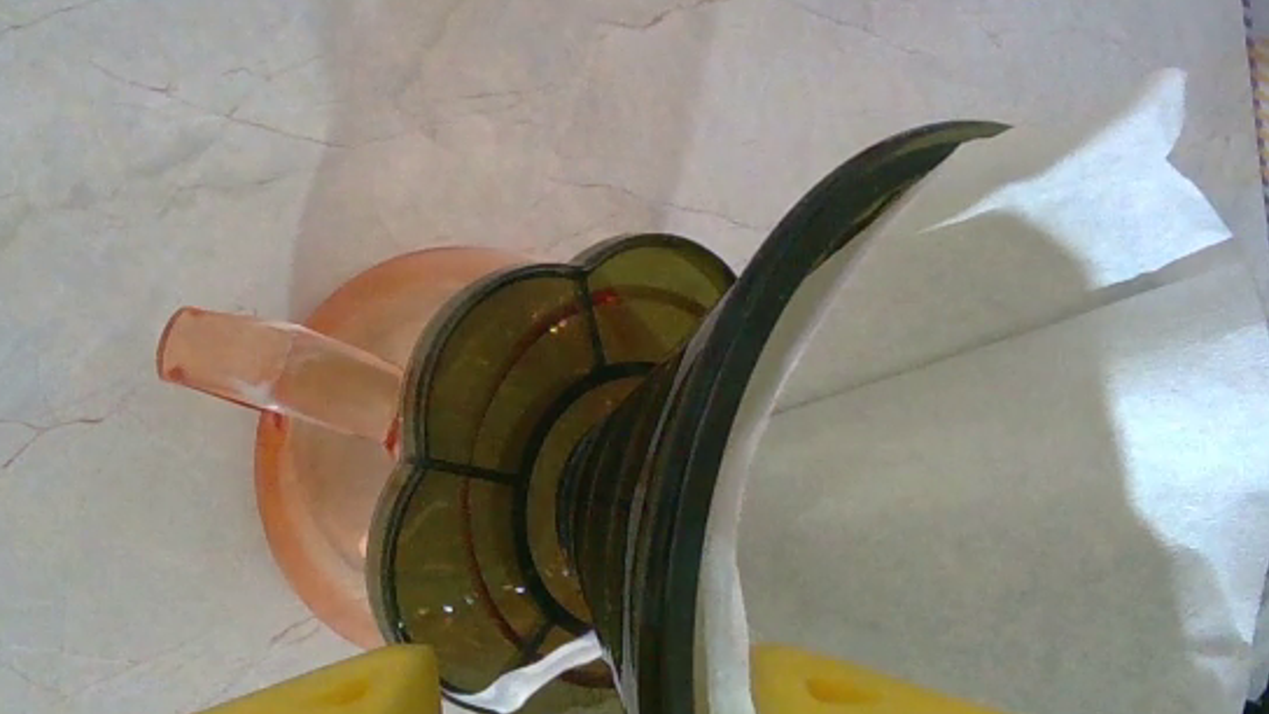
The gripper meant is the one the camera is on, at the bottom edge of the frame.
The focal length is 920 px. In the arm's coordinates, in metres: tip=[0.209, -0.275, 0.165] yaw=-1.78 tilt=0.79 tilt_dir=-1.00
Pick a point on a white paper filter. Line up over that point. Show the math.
White paper filter: at (1013, 484)
Spot straight below the gripper: (586, 692)
Error right in the picture ≈ 0.069 m
Error up in the picture ≈ 0.018 m
Picture right, in the arm's axes = (cos(yaw), sin(yaw)) = (cos(-1.78), sin(-1.78)) = (-0.208, -0.978)
Picture up, in the arm's axes = (-sin(yaw), cos(yaw)) = (0.978, -0.208)
Move = error right × picture right + error up × picture up = 0.069 × (-0.208, -0.978) + 0.018 × (0.978, -0.208) = (0.003, -0.071) m
New position = tip + move = (0.209, -0.275) + (0.003, -0.071) = (0.212, -0.346) m
Distance to move = √(0.003² + (-0.071)²) = 0.071 m
Lined up before the move (within 0.02 m)? 0.071 ≥ 0.02, so no
